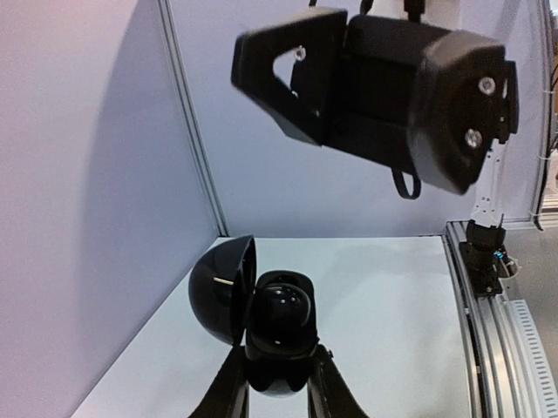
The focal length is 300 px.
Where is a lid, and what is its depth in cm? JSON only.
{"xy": [223, 274], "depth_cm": 8.1}
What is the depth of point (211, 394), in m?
0.06
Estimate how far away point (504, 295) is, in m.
0.48
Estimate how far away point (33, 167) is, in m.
0.41
